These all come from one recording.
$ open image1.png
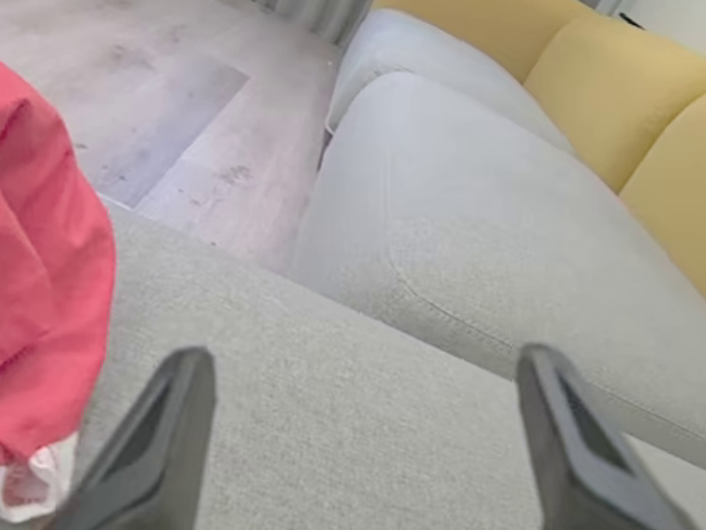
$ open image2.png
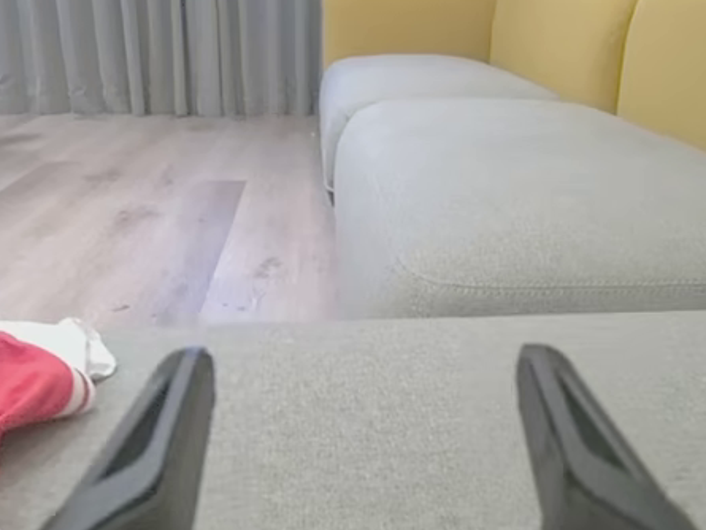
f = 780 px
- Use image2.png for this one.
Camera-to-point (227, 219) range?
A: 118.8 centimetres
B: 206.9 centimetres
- B: 206.9 centimetres
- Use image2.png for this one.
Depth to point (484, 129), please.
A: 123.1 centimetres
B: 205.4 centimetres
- A: 123.1 centimetres
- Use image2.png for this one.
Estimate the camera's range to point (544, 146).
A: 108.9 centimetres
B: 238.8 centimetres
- A: 108.9 centimetres
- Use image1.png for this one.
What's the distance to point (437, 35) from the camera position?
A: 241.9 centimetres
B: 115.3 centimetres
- A: 241.9 centimetres
